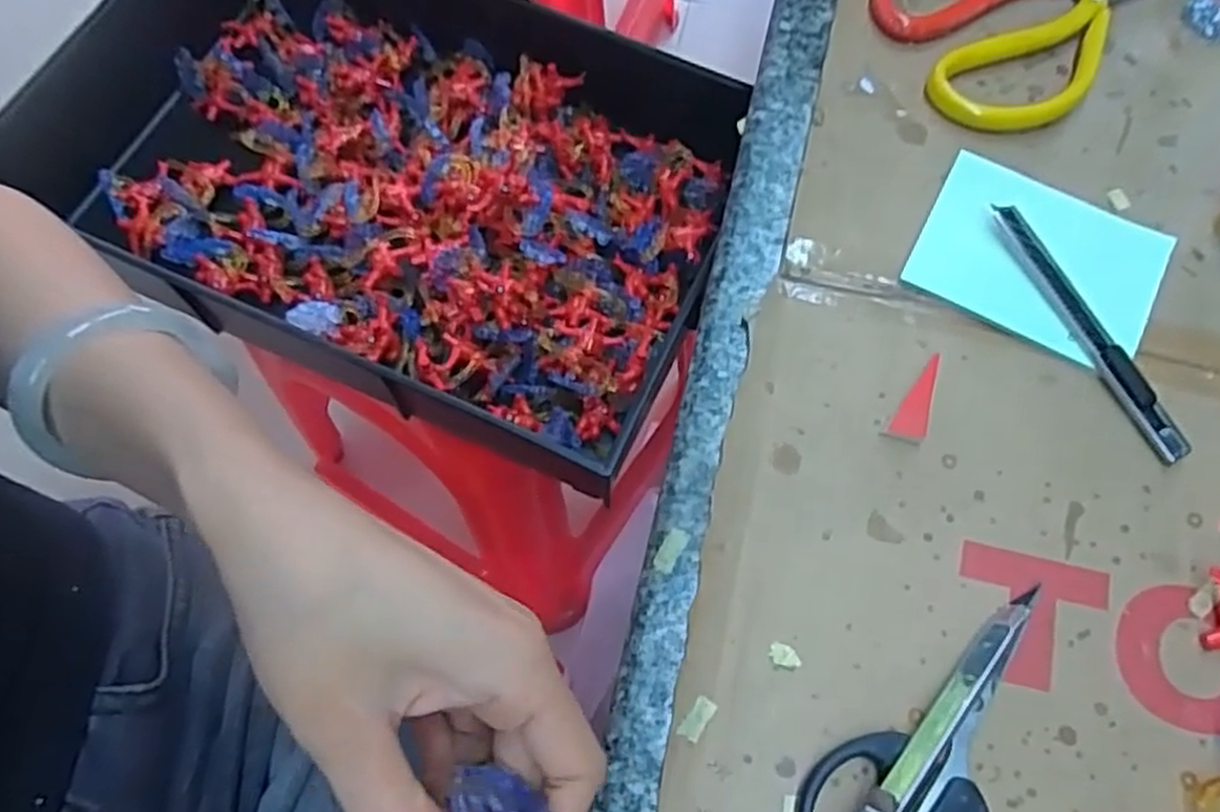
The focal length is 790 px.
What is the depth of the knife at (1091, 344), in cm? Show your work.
Edge pixels: (999, 204), (1180, 459)
True size across the view ≈ 12.8 cm
Size in pixels = √((1180 − 999)² + (459 − 204)²) = 313 px
Depth = focal length × true size / size in pixels = 790 × 12.8 / 313 = 32.3 cm
